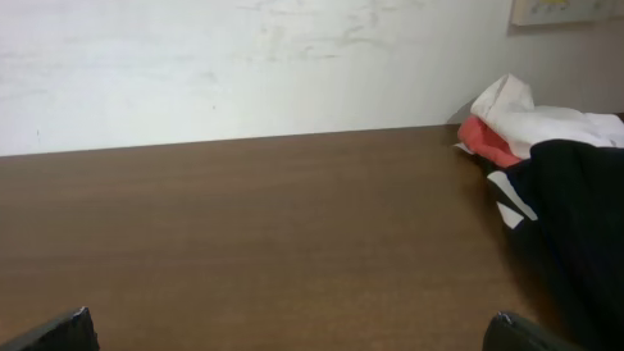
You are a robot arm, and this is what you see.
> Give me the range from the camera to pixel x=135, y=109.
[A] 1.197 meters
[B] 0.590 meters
B
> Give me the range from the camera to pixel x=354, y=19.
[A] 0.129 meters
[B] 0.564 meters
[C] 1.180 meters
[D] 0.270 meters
B
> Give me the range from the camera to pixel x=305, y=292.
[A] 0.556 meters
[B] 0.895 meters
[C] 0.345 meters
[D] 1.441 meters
C
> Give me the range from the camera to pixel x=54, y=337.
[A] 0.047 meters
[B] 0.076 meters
B
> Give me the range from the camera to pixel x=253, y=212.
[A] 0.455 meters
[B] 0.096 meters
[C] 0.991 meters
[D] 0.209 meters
A
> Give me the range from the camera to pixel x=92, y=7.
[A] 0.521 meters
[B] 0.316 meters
A
